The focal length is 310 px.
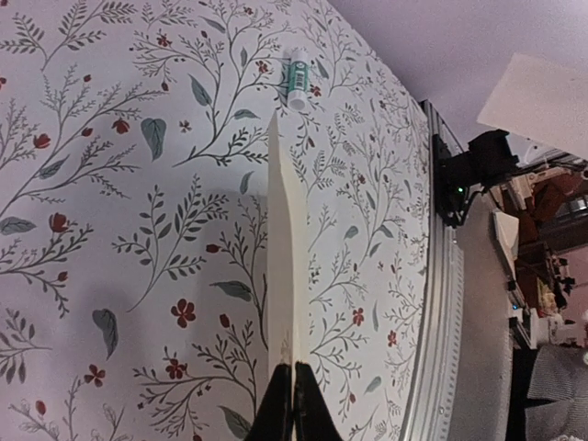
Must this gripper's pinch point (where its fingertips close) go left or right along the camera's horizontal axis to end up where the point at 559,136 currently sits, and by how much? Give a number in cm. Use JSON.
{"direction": "right", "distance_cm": 13.7}

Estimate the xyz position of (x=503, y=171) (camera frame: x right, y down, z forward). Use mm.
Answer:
(335, -71, 414)

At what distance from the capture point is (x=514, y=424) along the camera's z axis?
0.568 metres

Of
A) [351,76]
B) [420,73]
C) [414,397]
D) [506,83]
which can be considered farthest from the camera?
[420,73]

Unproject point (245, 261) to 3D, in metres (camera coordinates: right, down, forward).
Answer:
(-0.033, 0.032, 0.221)

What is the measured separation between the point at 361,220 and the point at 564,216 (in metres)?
4.776

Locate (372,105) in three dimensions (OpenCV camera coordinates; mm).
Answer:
(118, -163, 430)

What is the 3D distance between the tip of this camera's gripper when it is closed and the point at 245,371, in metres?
0.119

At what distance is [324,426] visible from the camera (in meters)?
0.060

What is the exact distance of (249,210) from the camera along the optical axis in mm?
236

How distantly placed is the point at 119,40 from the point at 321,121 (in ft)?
0.715

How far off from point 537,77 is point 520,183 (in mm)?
1333

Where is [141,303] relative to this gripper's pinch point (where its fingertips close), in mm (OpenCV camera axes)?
(-88, -1, 72)

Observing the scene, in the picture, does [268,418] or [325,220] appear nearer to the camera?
[268,418]

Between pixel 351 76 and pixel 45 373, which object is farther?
pixel 351 76

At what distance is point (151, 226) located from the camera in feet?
0.598

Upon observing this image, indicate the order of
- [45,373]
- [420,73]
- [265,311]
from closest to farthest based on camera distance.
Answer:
[45,373]
[265,311]
[420,73]

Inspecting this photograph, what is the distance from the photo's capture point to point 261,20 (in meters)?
0.319

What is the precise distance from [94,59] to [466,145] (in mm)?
808

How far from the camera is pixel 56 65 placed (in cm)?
15.8

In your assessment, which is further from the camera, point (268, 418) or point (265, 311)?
point (265, 311)

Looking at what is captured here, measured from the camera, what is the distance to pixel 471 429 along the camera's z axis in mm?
398

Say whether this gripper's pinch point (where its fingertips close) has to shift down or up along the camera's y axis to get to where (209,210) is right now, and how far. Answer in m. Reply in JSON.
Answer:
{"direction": "up", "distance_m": 0.056}

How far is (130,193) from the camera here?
0.587 ft

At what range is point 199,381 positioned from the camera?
17.2cm

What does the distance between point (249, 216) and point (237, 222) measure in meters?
0.013

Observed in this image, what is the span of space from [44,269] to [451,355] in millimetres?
484
